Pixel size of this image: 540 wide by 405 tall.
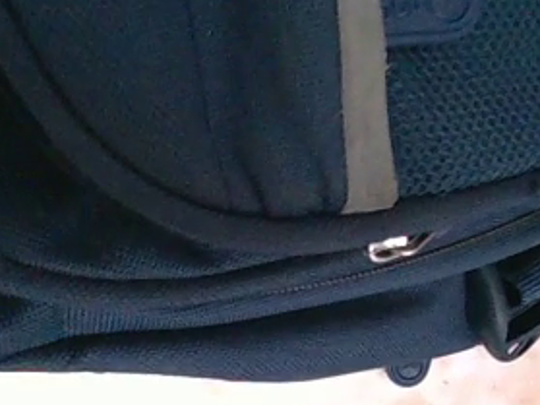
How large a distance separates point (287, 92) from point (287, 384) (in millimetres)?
132

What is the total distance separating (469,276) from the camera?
19.1 centimetres

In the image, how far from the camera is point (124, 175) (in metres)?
0.107

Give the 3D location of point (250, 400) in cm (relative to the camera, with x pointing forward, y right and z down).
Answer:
(21.5, -0.6, 5.7)

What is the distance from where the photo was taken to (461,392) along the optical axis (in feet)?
0.880

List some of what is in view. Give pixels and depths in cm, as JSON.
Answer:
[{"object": "strap buckle", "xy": [515, 307], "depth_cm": 19.5}]

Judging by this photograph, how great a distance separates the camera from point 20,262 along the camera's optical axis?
0.363 feet

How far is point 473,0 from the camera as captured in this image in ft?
0.395

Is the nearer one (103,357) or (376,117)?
(376,117)

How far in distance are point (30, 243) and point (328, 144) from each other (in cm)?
4.6

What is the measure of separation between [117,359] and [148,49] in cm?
6.7

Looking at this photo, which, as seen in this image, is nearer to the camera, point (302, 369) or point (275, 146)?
point (275, 146)

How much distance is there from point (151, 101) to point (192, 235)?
2.0 cm

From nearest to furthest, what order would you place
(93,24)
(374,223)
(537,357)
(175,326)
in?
1. (93,24)
2. (374,223)
3. (175,326)
4. (537,357)

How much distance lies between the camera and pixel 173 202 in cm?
11.0

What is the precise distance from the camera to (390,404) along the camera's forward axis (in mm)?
249

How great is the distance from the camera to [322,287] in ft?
0.477

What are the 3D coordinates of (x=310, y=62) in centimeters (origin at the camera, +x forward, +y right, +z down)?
(10.8, 0.6, -1.9)
